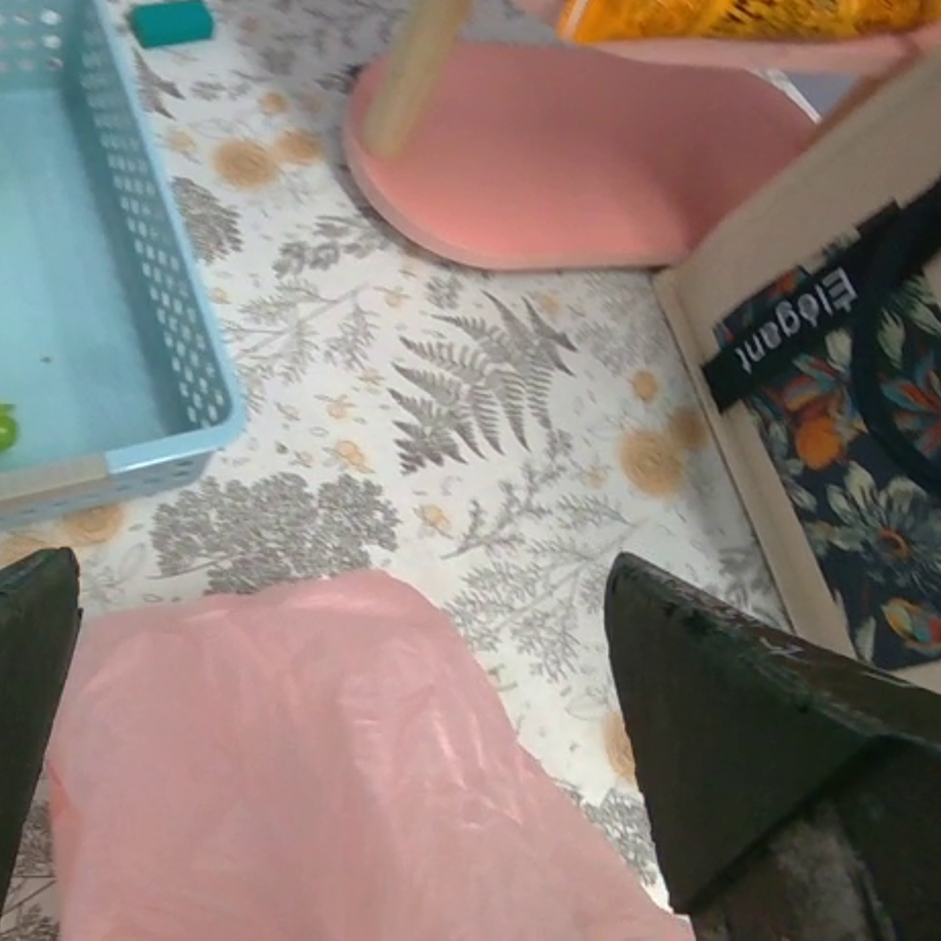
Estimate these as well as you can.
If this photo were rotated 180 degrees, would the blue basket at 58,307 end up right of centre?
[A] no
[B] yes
[B]
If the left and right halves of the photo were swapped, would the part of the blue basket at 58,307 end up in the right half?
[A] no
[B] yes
[B]
